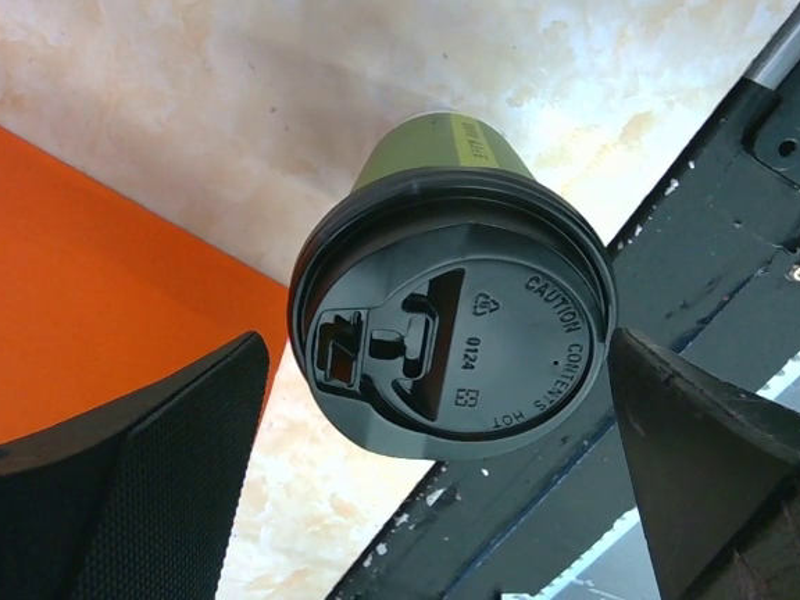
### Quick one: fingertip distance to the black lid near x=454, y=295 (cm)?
2.5

